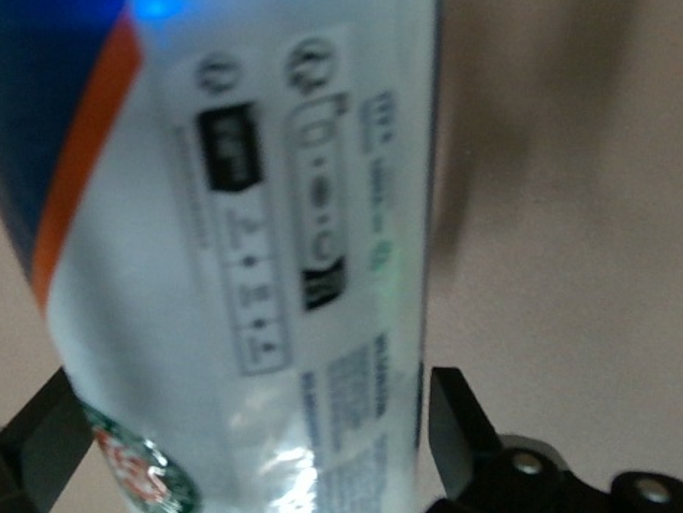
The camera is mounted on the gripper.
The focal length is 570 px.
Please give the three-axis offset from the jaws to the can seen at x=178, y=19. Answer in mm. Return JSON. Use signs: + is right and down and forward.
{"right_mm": -3, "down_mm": -89, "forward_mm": -93}

